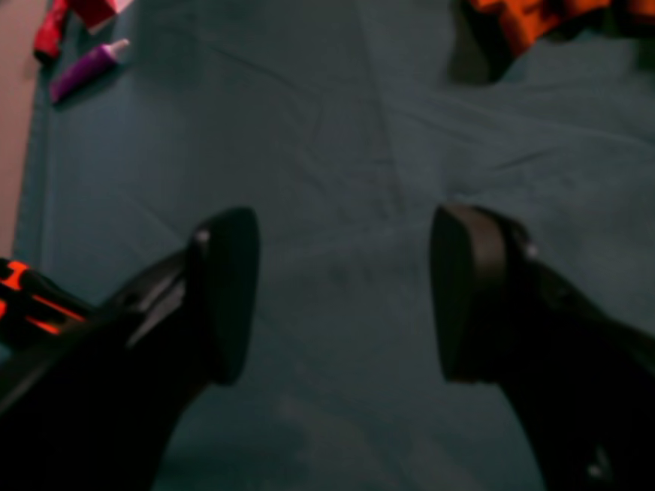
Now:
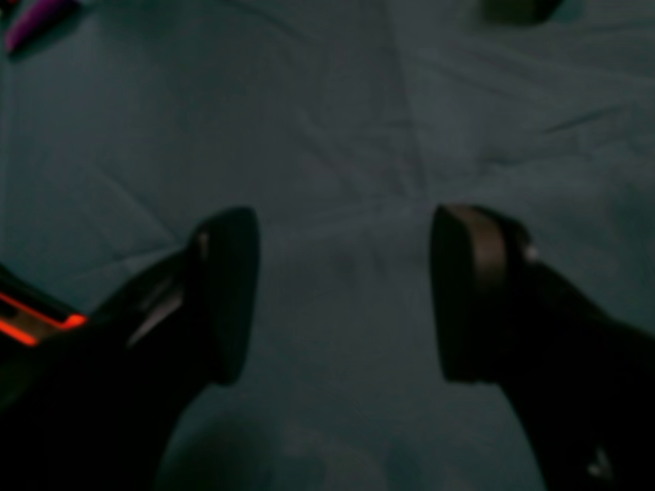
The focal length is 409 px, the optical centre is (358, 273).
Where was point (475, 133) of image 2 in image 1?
[443, 170]
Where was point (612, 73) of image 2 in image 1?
[550, 122]
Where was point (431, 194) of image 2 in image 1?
[409, 217]
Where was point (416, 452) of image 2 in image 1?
[396, 426]
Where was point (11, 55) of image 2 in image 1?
[56, 105]
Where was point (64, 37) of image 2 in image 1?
[102, 89]
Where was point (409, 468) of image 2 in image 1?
[391, 438]
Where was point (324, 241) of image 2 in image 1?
[322, 258]
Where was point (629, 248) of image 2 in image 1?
[563, 260]
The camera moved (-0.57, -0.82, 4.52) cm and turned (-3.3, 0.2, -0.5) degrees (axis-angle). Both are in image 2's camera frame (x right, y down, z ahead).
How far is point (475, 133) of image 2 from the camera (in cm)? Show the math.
In image 1: (443, 170)
Lens distortion: small
Corrected for the turn = (443, 170) rotated by (3.3, -0.2, 0.5) degrees = (444, 145)
Disparity in x = 444 - 475 = -31 px
Pixels from centre = 444 - 358 = 86 px
Depth = (focal length · move right - pixels from centre · move ahead) / disparity = (409 · (-0.57) - 86 · 4.52) / (-31) = (-233.13 - 388.72) / (-31) = -621.85 / (-31) = 20.1 cm
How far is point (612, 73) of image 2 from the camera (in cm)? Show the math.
In image 1: (550, 122)
Lens distortion: small
Corrected for the turn = (550, 122) rotated by (3.3, -0.2, 0.5) degrees = (554, 97)
Disparity in x = 554 - 612 = -58 px
Pixels from centre = 554 - 358 = 196 px
Depth = (focal length · move right - pixels from centre · move ahead) / disparity = (409 · (-0.57) - 196 · 4.52) / (-58) = (-233.13 - 885.92) / (-58) = -1119.05 / (-58) = 19.3 cm
